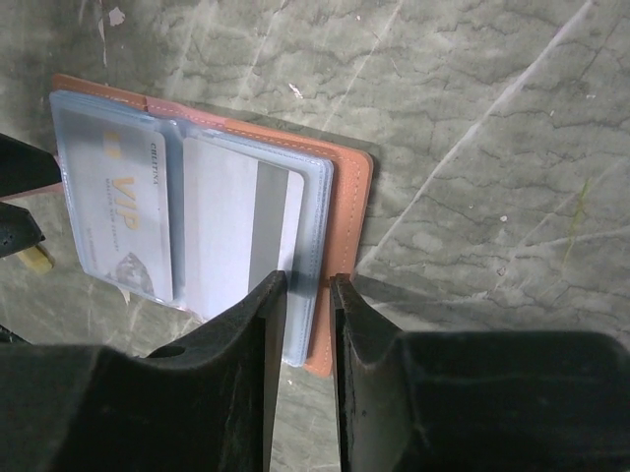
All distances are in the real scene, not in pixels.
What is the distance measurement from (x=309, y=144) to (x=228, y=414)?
9.3cm

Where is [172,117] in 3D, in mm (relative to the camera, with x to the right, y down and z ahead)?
(-60, -47, 155)

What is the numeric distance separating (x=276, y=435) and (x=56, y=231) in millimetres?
178

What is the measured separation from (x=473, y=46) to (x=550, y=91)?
0.024 meters

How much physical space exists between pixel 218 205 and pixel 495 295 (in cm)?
10.8

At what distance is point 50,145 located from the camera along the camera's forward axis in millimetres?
205

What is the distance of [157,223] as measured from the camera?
17.1cm

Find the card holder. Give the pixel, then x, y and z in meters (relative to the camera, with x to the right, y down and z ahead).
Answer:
(351, 197), at (0.010, -0.012, 0.134)

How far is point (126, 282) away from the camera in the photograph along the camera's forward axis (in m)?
0.198

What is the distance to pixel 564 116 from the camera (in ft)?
0.340

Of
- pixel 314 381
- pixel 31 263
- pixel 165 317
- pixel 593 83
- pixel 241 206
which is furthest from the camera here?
pixel 31 263

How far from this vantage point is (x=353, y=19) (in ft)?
0.385

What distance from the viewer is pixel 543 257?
11.9 centimetres

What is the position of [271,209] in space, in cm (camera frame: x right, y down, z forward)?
(-1.9, -0.9, 14.3)

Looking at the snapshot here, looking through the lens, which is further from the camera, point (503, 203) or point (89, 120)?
point (89, 120)

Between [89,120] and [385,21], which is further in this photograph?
[89,120]

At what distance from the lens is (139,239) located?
0.592 feet

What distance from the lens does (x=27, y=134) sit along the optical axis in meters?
0.210
